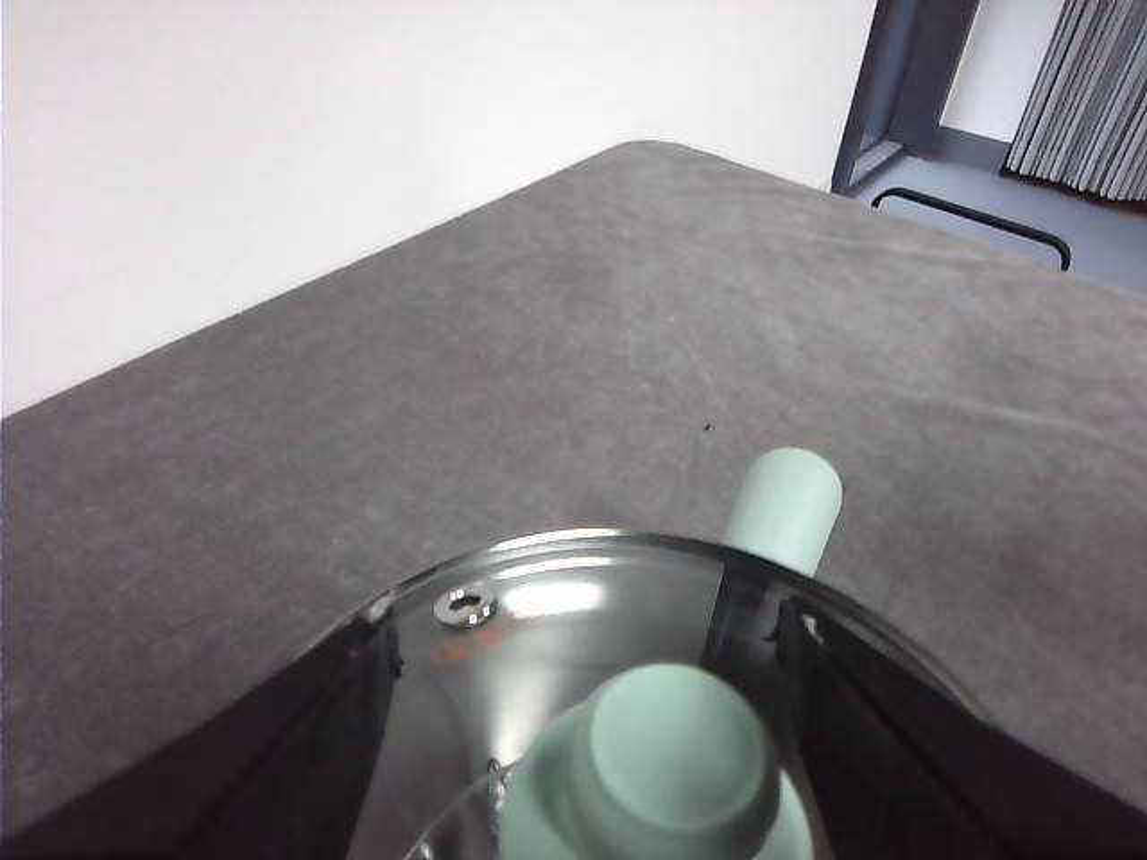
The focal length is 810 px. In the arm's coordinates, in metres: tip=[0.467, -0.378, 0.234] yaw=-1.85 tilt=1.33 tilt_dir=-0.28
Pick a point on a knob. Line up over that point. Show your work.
Knob: pixel (655, 771)
Where the gripper would land: (592, 678)
Offset right in the picture ≈ 0.009 m
Offset up in the picture ≈ -0.019 m
Picture right, in the arm's axes = (cos(yaw), sin(yaw)) = (cos(-1.85), sin(-1.85)) = (-0.276, -0.961)
Picture up, in the arm's axes = (-sin(yaw), cos(yaw)) = (0.961, -0.276)
Move = offset right × picture right + offset up × picture up = 0.009 × (-0.276, -0.961) + (-0.019) × (0.961, -0.276) = (-0.021, -0.003) m
New position = tip + move = (0.467, -0.378) + (-0.021, -0.003) = (0.446, -0.381) m
Distance to move = √((-0.021)² + (-0.003)²) = 0.021 m
Lined up to begin with (within 0.02 m)? 0.021 ≥ 0.02, so no
